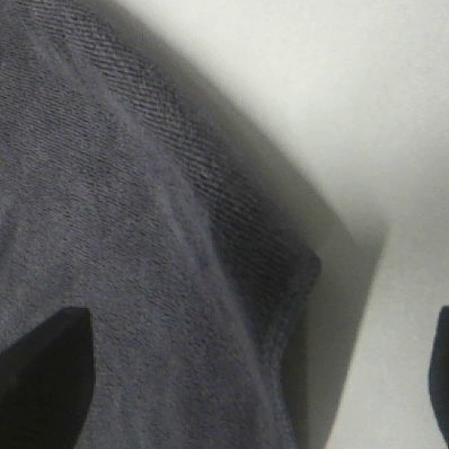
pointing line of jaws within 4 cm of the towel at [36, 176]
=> Nope
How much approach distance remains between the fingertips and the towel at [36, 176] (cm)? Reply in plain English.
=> Depth-wise, along the approach, the towel at [36, 176] lies in front of the fingers by 10.3 cm.
